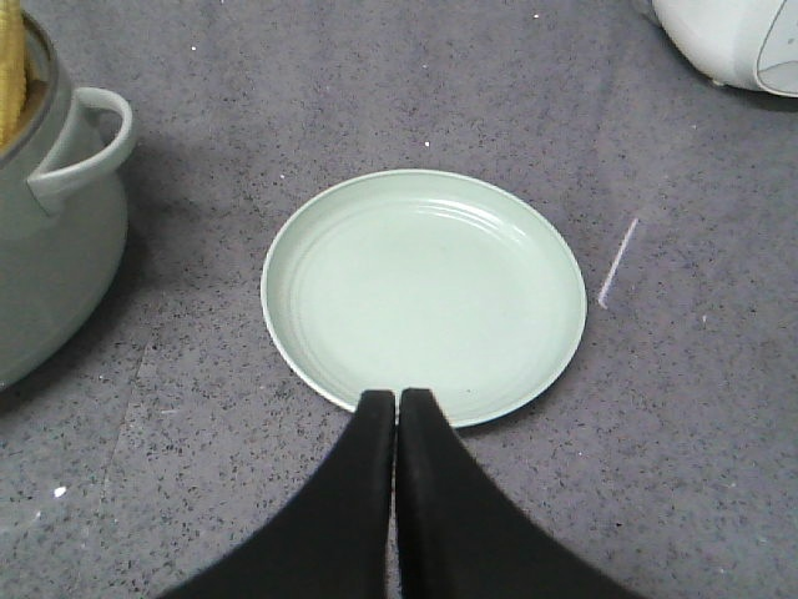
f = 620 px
If you stood opposite the camera facing the lens, which side is the corn on, left or right?
A) right
B) left
A) right

With respect to the corn, does a rightward slide of the gripper in the camera image move it away from it or toward it?
A) toward it
B) away from it
B) away from it

